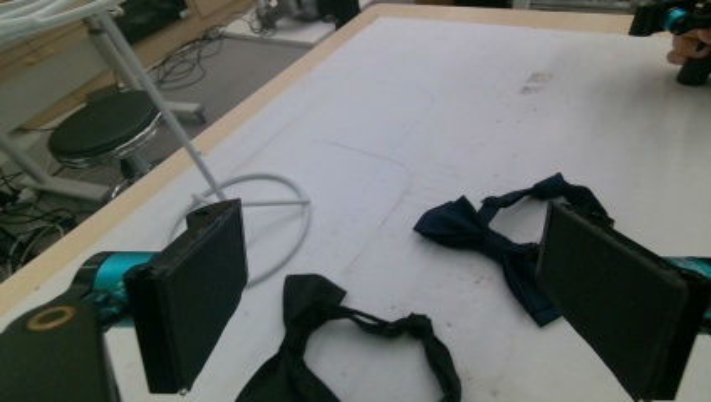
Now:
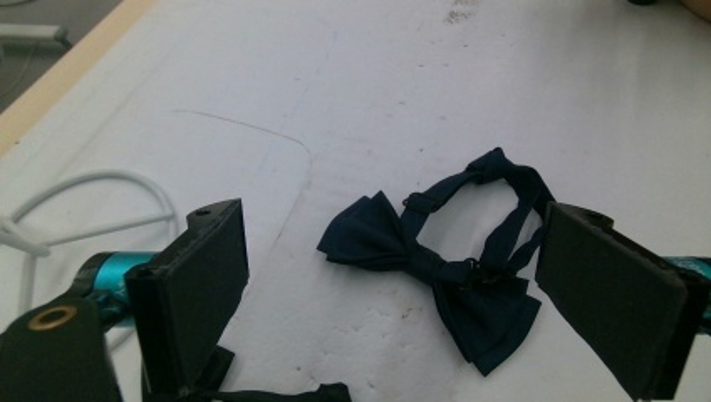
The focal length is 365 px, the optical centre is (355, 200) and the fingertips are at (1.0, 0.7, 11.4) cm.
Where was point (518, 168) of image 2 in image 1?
[575, 187]
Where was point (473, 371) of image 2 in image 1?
[532, 323]
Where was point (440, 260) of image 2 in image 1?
[507, 240]
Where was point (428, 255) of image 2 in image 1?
[498, 236]
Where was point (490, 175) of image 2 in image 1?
[551, 191]
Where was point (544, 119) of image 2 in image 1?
[599, 160]
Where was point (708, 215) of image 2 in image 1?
out of view
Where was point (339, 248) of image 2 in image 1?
[430, 227]
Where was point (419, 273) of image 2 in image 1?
[491, 251]
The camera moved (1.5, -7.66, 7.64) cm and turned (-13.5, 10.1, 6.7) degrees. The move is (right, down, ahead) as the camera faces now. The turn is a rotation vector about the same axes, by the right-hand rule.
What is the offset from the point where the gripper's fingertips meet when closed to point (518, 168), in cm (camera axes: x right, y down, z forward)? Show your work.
Same point in image 1: (575, 187)
Lens distortion: small
With the camera's turn undone = (575, 187) rotated by (13.5, -10.1, -6.7) degrees = (494, 82)
Disparity in y = 82 - 168 = -86 px
Pixels from centre = 82 - 200 = -118 px
Depth = (focal length * move down - pixels from centre * move ahead) / disparity = (365 * (-7.66) - (-118) * 7.64) / (-86) = (-2795.9 - (-901.52)) / (-86) = -1894.38 / (-86) = 22.0 cm
Right of the camera = (x - centre x) * depth / focal length = (518 - 355) * 22.0 / 365 = 9.8 cm
Down from the camera = (y - centre y) * depth / focal length = (168 - 200) * 22.0 / 365 = -1.9 cm
From the fingertips = (right, down, depth) - fingertips = (9.8, -1.9, 22.0) - (1.0, 0.7, 11.4) = (8.8, -2.6, 10.6) cm
Between the fingers? no
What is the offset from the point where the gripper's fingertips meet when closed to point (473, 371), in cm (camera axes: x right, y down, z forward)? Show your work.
Same point in image 1: (532, 323)
Lens distortion: small
With the camera's turn undone = (532, 323) rotated by (13.5, -10.1, -6.7) degrees = (459, 212)
Disparity in y = 212 - 371 = -159 px
Pixels from centre = 212 - 200 = 12 px
Depth = (focal length * move down - pixels from centre * move ahead) / disparity = (365 * (-7.66) - 12 * 7.64) / (-159) = (-2795.9 - 91.68) / (-159) = -2887.58 / (-159) = 18.2 cm
Right of the camera = (x - centre x) * depth / focal length = (473 - 355) * 18.2 / 365 = 5.9 cm
Down from the camera = (y - centre y) * depth / focal length = (371 - 200) * 18.2 / 365 = 8.5 cm
From the fingertips = (right, down, depth) - fingertips = (5.9, 8.5, 18.2) - (1.0, 0.7, 11.4) = (4.9, 7.8, 6.8) cm
Between the fingers? no
